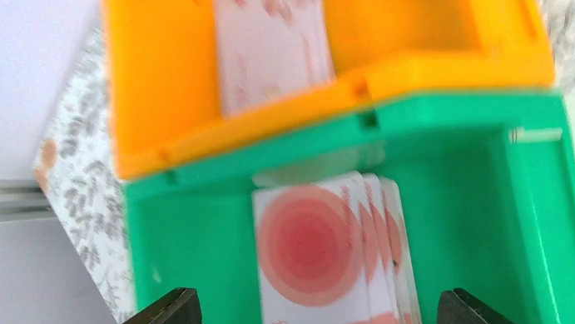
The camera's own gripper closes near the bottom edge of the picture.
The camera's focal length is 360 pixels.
- Along the approach direction, how far must the gripper still advance to reach the orange bin located at (428, 34)?
- 4.6 inches
- how do i move the hand so it points straight at the orange bin located at (428, 34), left/right and up/down
- right: 2.1 inches, up: 2.4 inches
